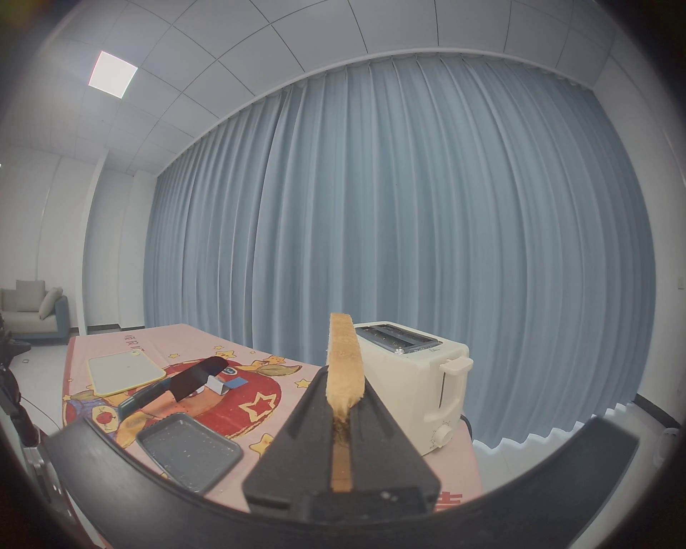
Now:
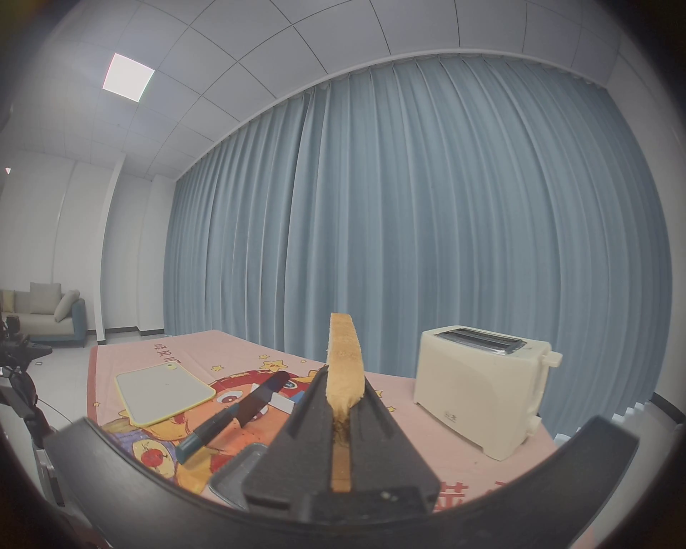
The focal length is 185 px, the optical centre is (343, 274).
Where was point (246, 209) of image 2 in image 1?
[220, 206]
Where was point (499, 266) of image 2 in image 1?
[460, 264]
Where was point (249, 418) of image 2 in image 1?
[185, 395]
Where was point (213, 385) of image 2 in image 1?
[166, 369]
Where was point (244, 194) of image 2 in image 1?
[219, 191]
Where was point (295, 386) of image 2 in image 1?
[235, 373]
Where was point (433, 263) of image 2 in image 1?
[392, 261]
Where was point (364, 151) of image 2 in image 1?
[332, 149]
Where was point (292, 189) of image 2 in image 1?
[262, 187]
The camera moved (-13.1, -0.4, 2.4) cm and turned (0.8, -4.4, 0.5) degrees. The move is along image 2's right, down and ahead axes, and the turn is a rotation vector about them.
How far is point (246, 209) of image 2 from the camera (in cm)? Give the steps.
In image 1: (220, 206)
Lens distortion: too large to triangulate
Depth by eye ≈ 149.4 cm
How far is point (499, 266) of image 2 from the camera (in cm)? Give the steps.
In image 1: (460, 264)
Lens distortion: too large to triangulate
Depth by eye ≈ 73.4 cm
